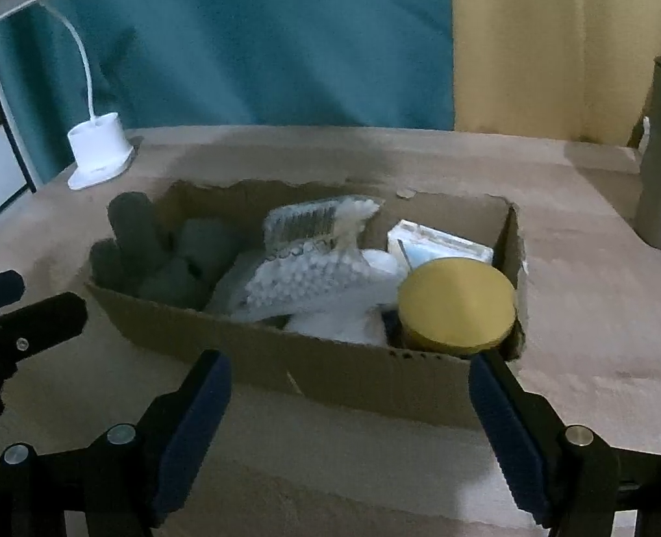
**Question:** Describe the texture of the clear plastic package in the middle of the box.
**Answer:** Bumpy, with many small white rounded tips

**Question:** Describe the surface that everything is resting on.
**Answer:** It is a pale brown, slightly wrinkled surface that looks covered in paper or cardboard.

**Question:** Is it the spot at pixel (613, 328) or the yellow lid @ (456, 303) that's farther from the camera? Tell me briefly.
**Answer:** Looks like the spot at pixel (613, 328).

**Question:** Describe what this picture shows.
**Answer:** An open box holding a dark grey bundle, a clear package of white-tipped items, a small pale carton and a round yellow-topped container sits on a brownish surface, with dark gripper fingers in front.

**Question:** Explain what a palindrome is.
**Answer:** A palindrome is a word or phrase that reads the same forwards and backwards.

